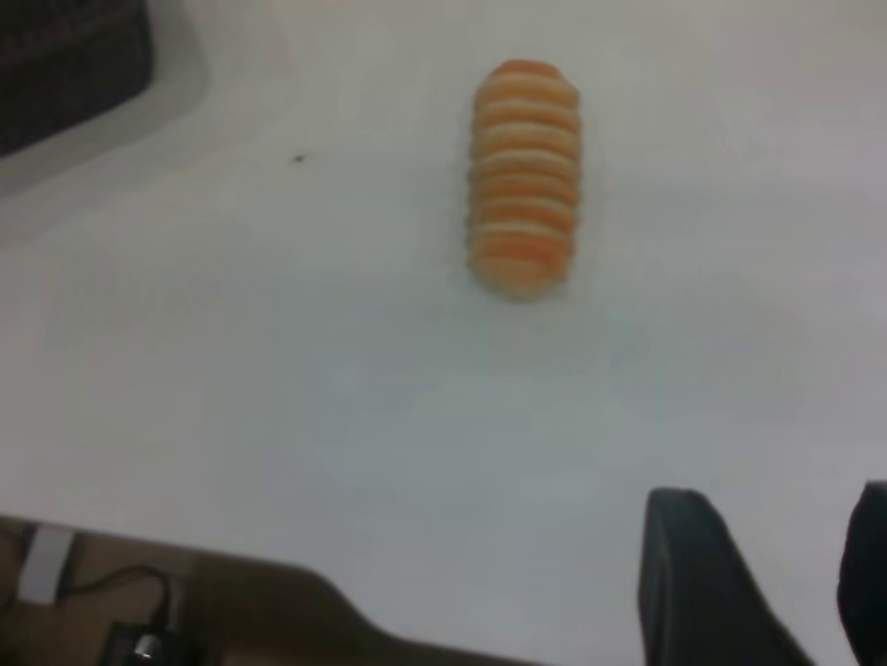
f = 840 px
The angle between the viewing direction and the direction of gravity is 25 degrees.
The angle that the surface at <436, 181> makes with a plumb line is 90 degrees.
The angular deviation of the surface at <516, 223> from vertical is 88 degrees.
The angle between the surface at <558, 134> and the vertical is 63 degrees.
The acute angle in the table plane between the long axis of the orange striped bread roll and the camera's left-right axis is 87 degrees.
